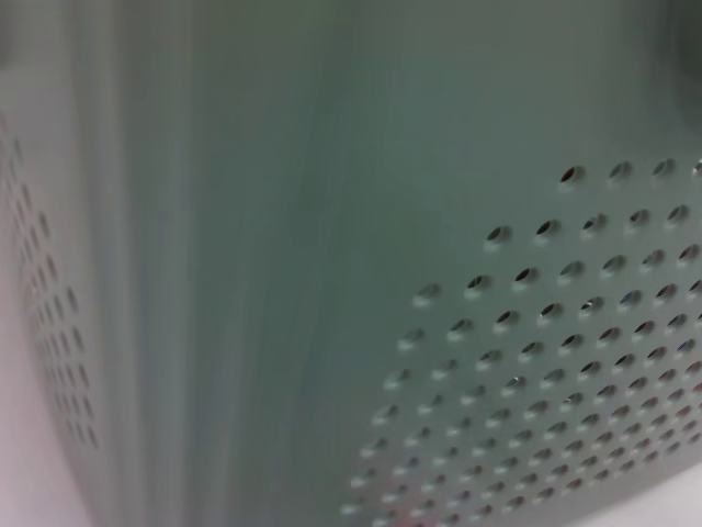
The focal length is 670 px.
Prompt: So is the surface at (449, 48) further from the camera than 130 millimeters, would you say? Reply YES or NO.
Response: NO.

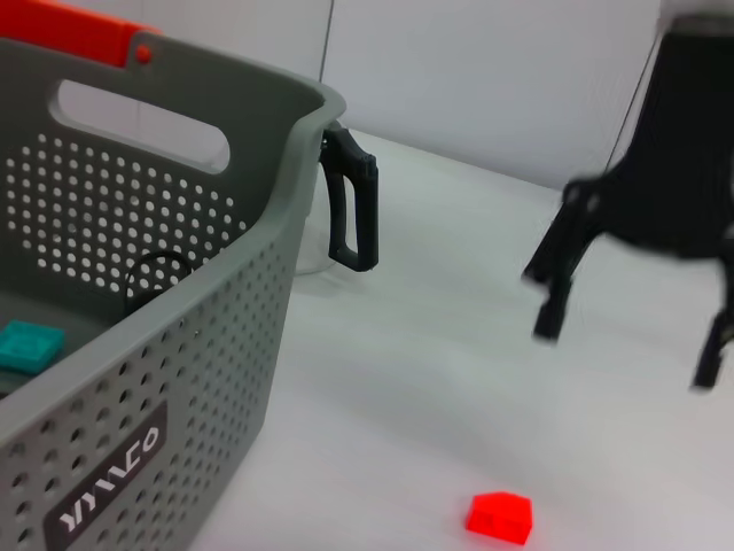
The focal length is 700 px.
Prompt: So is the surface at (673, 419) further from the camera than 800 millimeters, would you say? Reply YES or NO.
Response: NO.

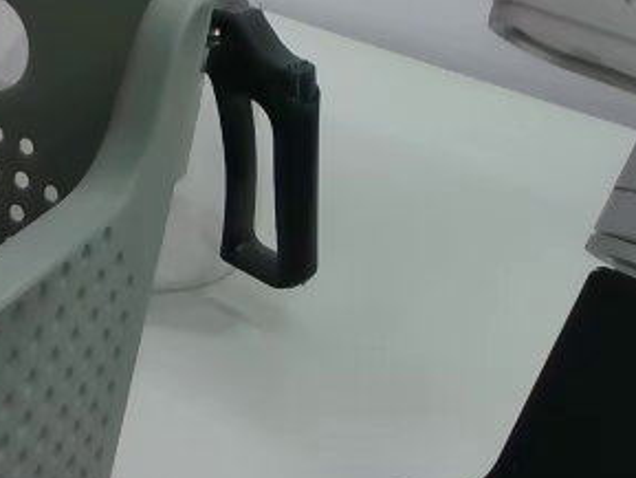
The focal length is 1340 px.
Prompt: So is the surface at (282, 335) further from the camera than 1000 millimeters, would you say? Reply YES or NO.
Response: NO.

